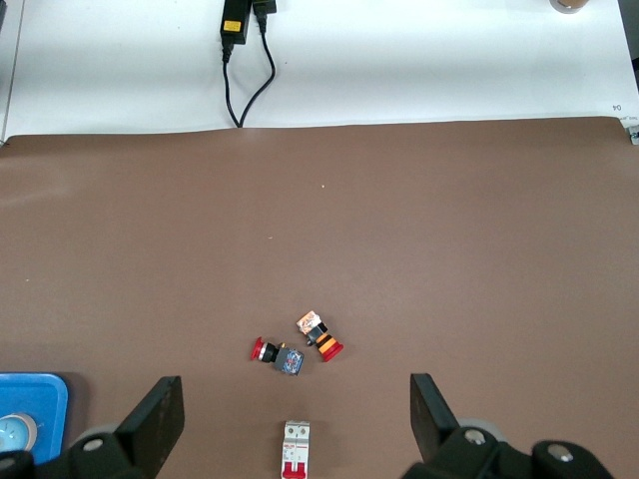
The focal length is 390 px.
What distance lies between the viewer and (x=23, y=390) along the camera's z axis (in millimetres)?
594

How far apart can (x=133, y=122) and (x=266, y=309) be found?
424 mm

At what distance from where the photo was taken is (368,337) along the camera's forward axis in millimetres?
622

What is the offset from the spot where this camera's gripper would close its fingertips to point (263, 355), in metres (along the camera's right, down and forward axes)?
(-0.078, 0.114, 0.420)

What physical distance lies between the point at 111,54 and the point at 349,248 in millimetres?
589

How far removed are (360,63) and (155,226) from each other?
19.00 inches

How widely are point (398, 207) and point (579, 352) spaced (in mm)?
376

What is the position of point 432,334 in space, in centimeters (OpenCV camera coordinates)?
(18.0, 15.2, 62.4)

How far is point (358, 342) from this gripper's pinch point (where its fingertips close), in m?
0.473

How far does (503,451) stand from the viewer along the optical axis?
0.331 feet

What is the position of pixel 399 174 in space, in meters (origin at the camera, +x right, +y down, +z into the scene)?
(0.137, -0.118, 0.681)

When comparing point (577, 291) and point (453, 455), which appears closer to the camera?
point (453, 455)

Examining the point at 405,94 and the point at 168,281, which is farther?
the point at 405,94

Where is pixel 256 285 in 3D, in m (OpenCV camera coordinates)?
(-0.108, 0.074, 0.636)

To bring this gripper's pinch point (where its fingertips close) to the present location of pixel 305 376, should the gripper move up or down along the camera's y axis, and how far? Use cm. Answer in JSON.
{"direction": "down", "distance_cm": 15.4}

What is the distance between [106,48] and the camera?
735 mm

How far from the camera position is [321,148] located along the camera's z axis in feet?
2.262

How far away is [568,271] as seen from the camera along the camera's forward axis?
64.9 cm

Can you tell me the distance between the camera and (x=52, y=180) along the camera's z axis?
2.196 ft

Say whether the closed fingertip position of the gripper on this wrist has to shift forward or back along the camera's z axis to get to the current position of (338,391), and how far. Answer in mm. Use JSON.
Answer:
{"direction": "forward", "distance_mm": 440}

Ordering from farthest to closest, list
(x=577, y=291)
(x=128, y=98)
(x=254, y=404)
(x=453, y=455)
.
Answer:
(x=128, y=98) → (x=577, y=291) → (x=254, y=404) → (x=453, y=455)

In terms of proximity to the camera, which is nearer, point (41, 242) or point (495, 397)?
point (495, 397)

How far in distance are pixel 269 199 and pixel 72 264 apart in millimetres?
345

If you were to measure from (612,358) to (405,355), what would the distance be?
33.7 centimetres

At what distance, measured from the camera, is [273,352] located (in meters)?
0.587

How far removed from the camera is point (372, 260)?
648 mm

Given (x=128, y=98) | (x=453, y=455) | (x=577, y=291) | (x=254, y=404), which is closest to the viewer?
(x=453, y=455)
